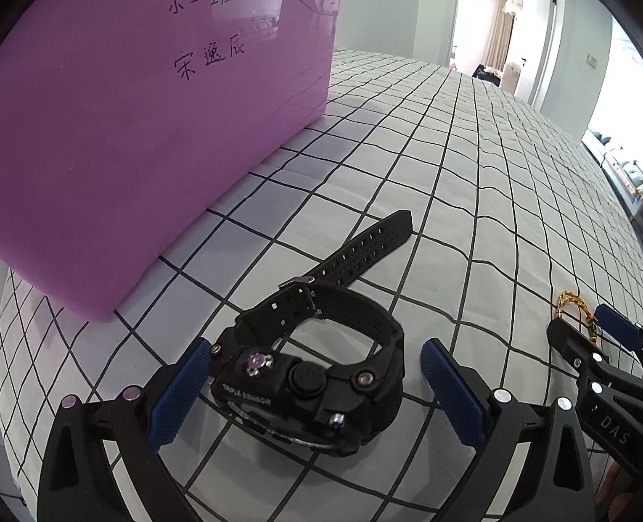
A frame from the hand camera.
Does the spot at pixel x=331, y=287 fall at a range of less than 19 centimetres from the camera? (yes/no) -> yes
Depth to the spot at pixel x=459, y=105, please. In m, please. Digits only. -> 0.332
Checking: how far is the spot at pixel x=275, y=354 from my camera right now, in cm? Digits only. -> 6.2
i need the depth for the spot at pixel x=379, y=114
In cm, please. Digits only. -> 26.6
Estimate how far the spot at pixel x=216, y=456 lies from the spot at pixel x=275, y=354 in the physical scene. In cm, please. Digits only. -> 7.0
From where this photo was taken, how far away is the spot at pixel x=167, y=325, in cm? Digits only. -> 11.4
